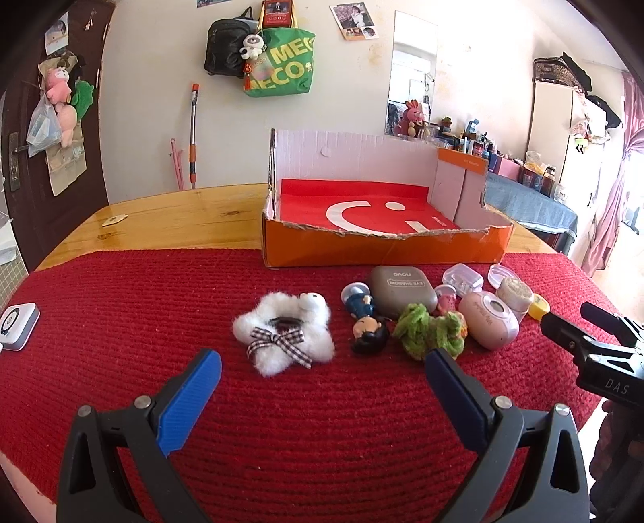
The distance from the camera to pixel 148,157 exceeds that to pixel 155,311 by 34.2 inches.
